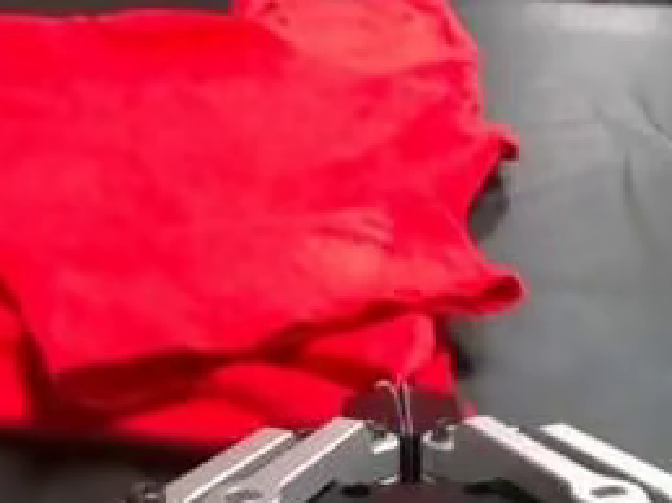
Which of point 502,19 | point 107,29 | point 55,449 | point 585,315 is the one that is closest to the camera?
point 55,449

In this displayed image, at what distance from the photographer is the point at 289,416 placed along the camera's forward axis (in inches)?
10.48

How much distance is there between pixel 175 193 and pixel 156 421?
131 millimetres

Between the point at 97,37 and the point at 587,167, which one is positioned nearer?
the point at 587,167

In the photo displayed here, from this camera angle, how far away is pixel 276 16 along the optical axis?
532 millimetres

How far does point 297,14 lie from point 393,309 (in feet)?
1.034

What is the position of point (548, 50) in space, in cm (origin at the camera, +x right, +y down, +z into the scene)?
(13.2, -12.5, 51.9)

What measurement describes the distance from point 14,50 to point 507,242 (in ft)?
1.039

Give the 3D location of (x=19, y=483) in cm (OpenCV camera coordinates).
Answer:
(-9.0, 6.6, 24.9)

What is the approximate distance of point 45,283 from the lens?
278 millimetres

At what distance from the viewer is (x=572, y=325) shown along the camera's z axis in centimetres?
30.4

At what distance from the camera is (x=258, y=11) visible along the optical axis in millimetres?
532

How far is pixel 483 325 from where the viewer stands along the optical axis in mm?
305

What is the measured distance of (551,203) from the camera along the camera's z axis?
37.4 cm

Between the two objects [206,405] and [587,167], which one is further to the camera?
[587,167]

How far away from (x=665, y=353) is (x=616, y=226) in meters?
0.080

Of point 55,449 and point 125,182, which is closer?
point 55,449

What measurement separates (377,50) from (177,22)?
0.120 metres

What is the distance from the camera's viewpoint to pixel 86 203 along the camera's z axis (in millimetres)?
352

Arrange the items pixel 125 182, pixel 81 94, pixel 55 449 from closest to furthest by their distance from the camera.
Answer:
pixel 55 449 < pixel 125 182 < pixel 81 94

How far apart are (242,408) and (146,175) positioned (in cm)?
14.2

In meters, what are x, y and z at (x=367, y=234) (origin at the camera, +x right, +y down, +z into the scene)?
(0.011, -0.006, 0.296)

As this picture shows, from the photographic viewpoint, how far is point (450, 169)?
0.360 m
